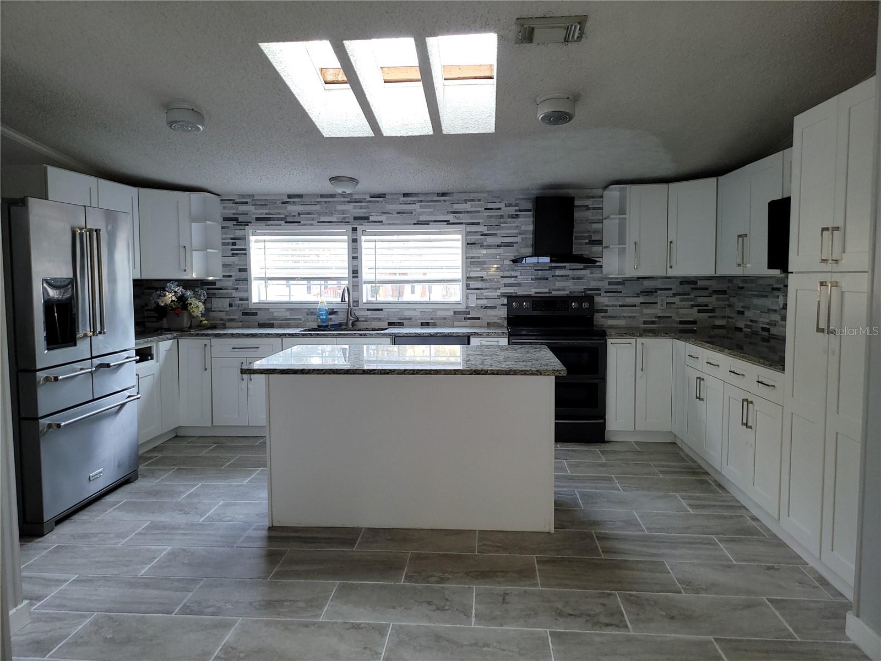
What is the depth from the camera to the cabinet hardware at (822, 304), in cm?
289.1
